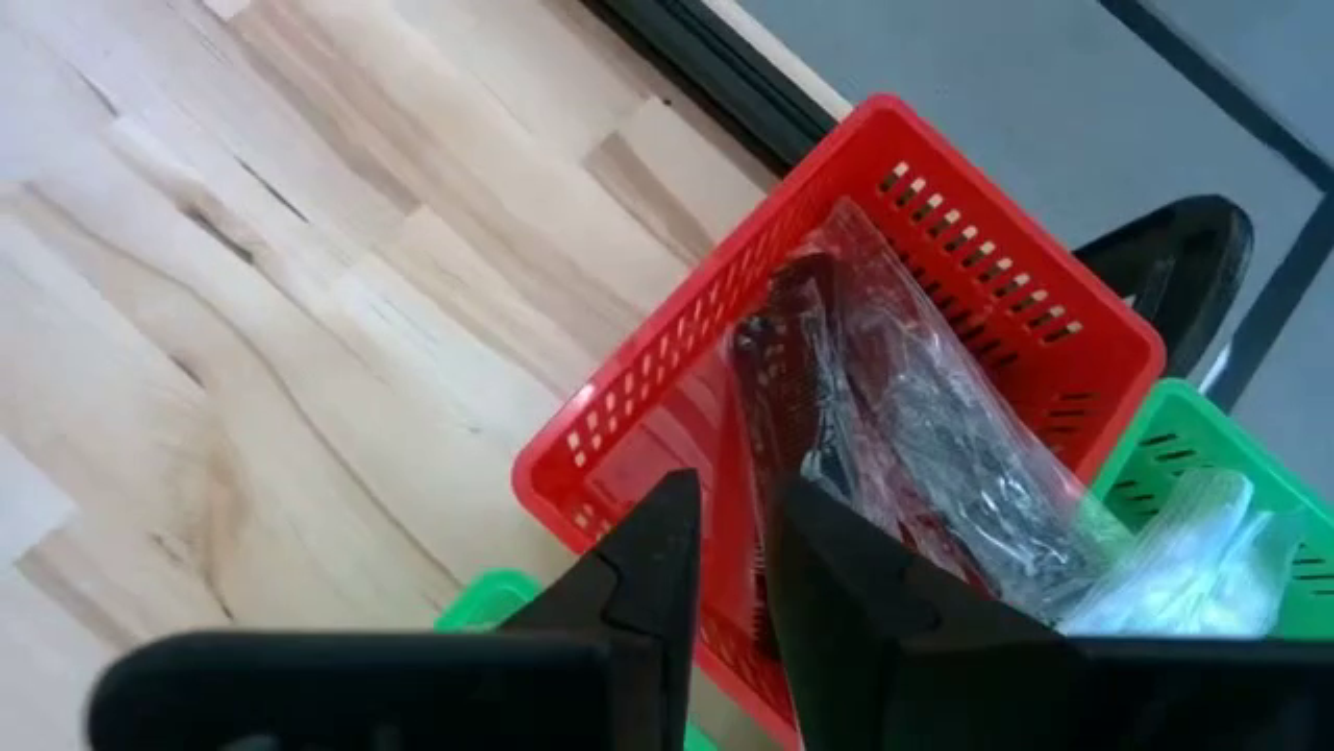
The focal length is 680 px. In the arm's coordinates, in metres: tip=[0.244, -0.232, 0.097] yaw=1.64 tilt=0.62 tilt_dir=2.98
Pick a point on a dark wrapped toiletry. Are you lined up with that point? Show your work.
Dark wrapped toiletry: at (897, 418)
Going straight down, the gripper lands at: (643, 519)
Offset right in the picture ≈ 0.063 m
Offset up in the picture ≈ 0.027 m
Picture right, in the arm's axes = (cos(yaw), sin(yaw)) = (cos(1.64), sin(1.64)) = (-0.069, 0.998)
Picture up, in the arm's axes = (-sin(yaw), cos(yaw)) = (-0.998, -0.069)
Move = offset right · picture right + offset up · picture up = 0.063 · (-0.069, 0.998) + 0.027 · (-0.998, -0.069) = (-0.031, 0.061) m
New position = tip + move = (0.244, -0.232) + (-0.031, 0.061) = (0.213, -0.171) m
Length of the move = √((-0.031)² + 0.061²) = 0.068 m
Lined up (within 0.02 m)? 0.068 ≥ 0.02, so no
